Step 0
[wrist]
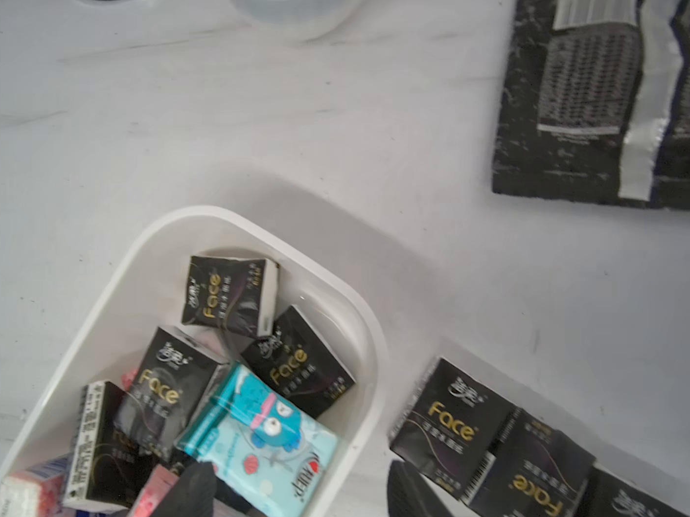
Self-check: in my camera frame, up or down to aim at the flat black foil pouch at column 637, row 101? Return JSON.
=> {"value": "up"}
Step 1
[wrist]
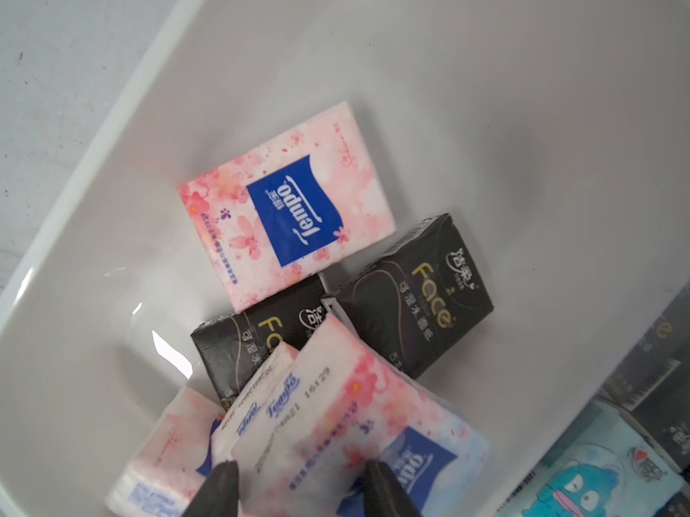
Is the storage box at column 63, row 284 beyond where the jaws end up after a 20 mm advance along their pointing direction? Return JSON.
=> {"value": true}
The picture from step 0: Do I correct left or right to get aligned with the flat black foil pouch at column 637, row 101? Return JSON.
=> {"value": "right"}
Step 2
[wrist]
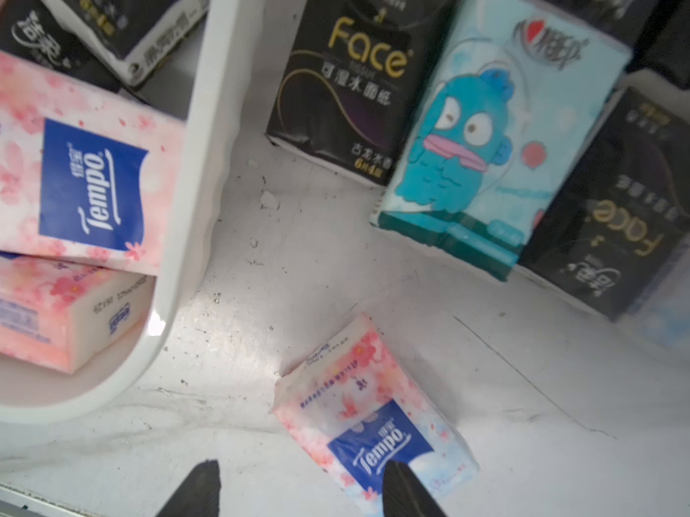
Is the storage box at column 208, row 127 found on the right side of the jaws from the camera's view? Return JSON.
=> {"value": false}
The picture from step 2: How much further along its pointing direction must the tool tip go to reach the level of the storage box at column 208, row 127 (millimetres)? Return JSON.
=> {"value_mm": 17}
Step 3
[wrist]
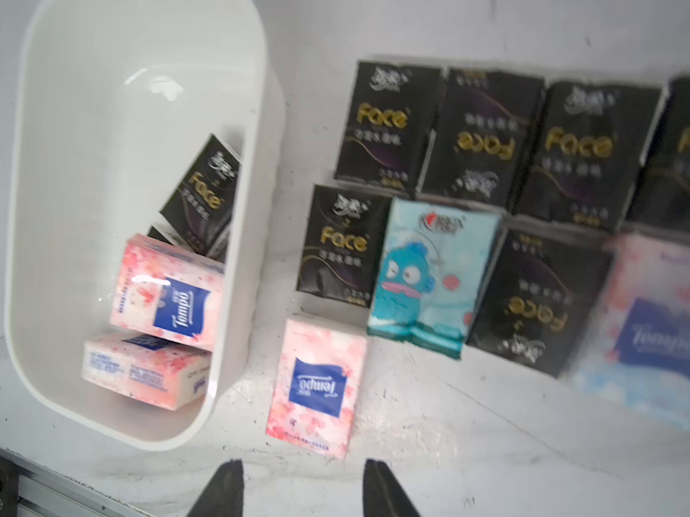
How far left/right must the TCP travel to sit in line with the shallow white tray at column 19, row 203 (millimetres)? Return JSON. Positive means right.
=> {"right_mm": -178}
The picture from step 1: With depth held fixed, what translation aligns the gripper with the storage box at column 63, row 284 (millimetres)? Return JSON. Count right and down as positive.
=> {"right_mm": -83, "down_mm": -40}
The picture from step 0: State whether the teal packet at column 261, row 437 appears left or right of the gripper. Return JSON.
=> {"value": "left"}
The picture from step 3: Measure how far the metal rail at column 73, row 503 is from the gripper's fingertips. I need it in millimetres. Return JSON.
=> {"value_mm": 323}
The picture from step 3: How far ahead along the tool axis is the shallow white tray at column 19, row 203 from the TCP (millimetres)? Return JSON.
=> {"value_mm": 142}
